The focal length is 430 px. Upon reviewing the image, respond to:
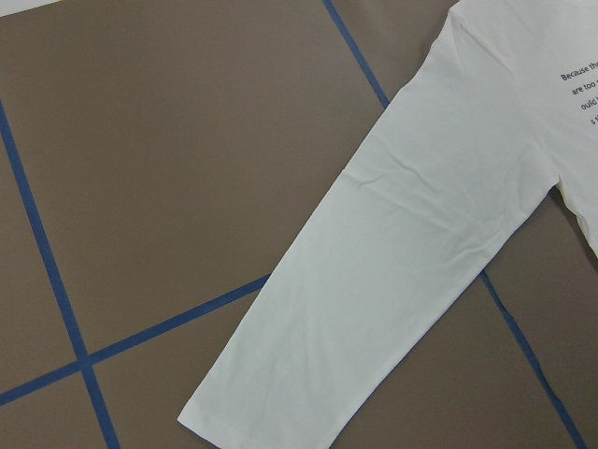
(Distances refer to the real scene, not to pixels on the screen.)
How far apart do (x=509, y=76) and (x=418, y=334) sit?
0.352 meters

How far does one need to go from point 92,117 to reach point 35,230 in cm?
13.4

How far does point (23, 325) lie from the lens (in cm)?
40.1

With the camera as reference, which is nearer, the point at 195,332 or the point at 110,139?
the point at 195,332

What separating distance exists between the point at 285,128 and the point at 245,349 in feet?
0.798

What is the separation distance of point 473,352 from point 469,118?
0.273 metres

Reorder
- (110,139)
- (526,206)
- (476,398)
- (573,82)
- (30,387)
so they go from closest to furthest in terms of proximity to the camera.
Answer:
1. (30,387)
2. (476,398)
3. (110,139)
4. (526,206)
5. (573,82)

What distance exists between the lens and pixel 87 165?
1.485 ft

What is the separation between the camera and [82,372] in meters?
0.396

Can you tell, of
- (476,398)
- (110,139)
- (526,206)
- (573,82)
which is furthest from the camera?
(573,82)

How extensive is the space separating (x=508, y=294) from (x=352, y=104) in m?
0.274

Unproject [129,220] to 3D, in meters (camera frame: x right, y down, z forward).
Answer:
(-0.173, -0.007, 0.441)

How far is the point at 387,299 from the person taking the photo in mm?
449

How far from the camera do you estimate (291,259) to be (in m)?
0.449

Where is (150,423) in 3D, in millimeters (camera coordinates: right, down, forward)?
(-134, 177, 391)

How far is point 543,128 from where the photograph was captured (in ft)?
1.750

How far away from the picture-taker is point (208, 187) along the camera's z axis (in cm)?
46.1

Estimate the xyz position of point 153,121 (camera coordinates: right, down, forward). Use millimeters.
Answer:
(-159, -116, 476)

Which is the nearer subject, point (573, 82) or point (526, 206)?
point (526, 206)

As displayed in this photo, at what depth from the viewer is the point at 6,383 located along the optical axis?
0.386 m

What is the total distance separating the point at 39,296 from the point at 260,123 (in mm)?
284

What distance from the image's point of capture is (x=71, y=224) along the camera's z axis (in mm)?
433

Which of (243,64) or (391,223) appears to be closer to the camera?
(391,223)
